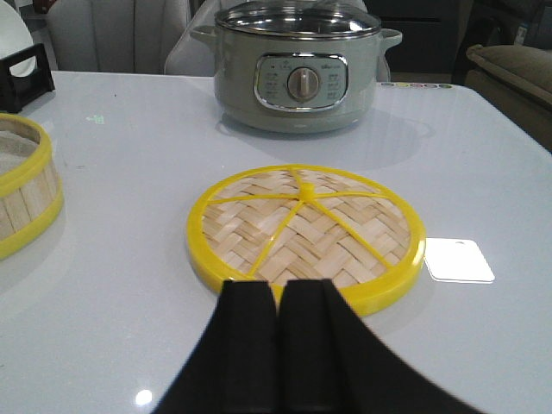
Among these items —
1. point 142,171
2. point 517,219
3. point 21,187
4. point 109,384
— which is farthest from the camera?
point 142,171

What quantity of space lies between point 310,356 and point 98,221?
38.0 cm

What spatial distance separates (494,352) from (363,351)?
0.273 m

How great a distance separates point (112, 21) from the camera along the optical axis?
1.443 meters

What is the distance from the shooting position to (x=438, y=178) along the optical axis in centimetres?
52.1

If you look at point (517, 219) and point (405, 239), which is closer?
point (405, 239)

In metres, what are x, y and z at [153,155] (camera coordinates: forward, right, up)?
(0.548, -0.153, 0.053)

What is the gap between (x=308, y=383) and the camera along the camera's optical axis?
79 mm

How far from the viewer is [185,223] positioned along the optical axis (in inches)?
16.59

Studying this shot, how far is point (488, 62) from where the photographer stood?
1522 millimetres

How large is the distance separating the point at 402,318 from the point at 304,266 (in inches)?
3.30

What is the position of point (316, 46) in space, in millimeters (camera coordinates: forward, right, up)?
(527, 53, 187)

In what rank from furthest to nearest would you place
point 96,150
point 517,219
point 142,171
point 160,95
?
point 160,95 → point 96,150 → point 142,171 → point 517,219

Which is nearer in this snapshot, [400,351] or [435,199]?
[400,351]

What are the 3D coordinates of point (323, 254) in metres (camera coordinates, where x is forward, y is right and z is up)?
(0.339, 0.040, -0.046)

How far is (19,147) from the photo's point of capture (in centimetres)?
47.1

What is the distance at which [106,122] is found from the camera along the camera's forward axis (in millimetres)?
636

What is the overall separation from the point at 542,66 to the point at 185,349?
1.418 metres

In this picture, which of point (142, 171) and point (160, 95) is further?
point (160, 95)

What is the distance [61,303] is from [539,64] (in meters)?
1.466

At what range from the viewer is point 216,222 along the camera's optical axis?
0.383 meters

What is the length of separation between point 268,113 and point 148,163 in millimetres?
169

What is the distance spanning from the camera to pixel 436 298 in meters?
0.345
